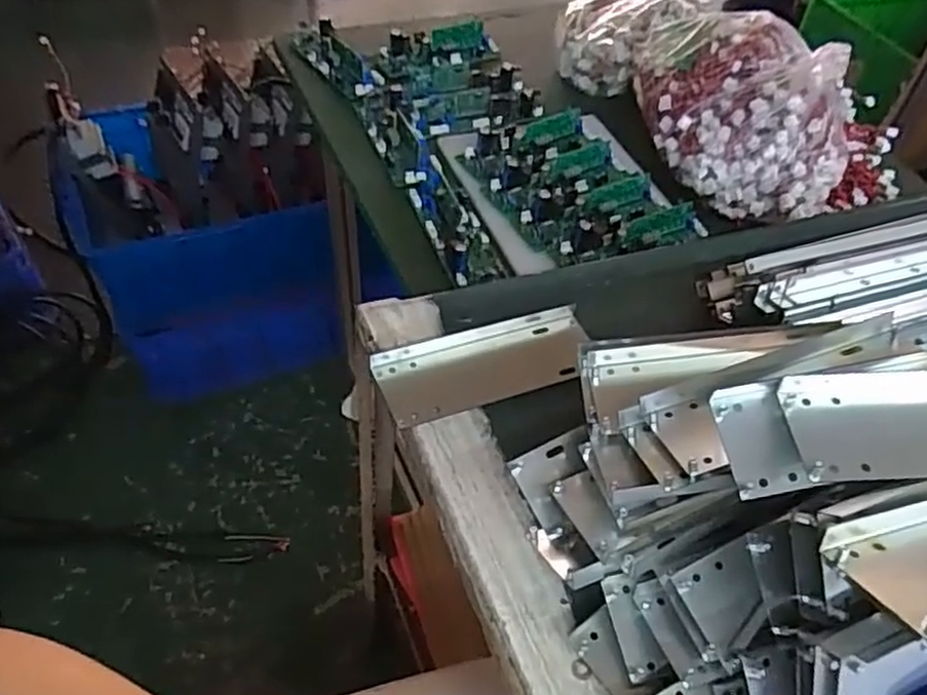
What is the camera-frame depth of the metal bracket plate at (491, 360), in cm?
54.9
